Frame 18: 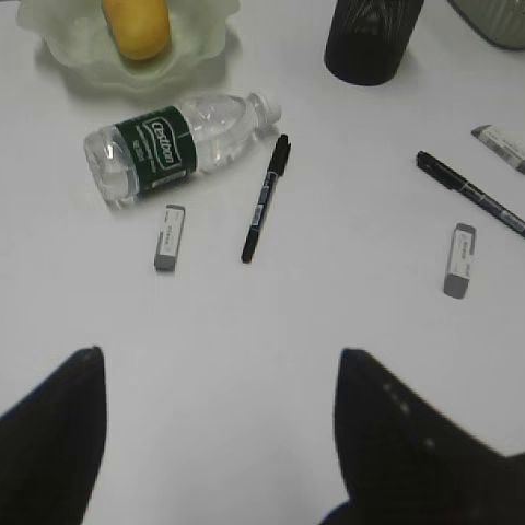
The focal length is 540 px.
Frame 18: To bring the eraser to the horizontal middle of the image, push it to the right.
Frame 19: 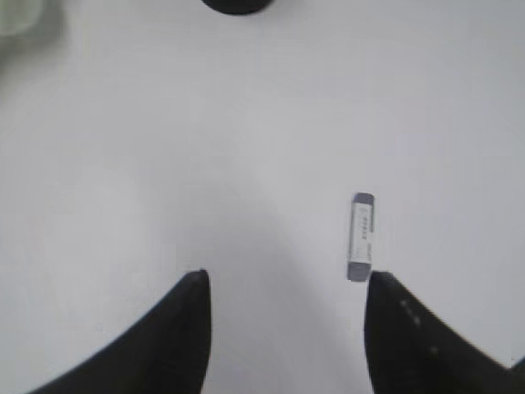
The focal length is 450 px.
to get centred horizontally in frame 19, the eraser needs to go left.
